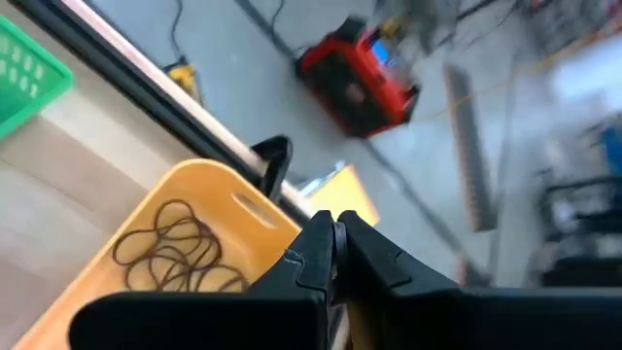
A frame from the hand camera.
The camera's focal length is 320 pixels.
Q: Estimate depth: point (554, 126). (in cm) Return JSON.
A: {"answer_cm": 457.4}
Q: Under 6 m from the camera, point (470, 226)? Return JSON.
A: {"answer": true}
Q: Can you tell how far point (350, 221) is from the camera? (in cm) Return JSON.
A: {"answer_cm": 9.6}
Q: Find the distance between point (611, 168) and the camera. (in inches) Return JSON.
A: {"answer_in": 174.4}
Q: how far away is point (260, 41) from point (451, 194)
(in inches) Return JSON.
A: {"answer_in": 68.0}
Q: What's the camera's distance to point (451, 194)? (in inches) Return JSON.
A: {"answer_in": 91.7}
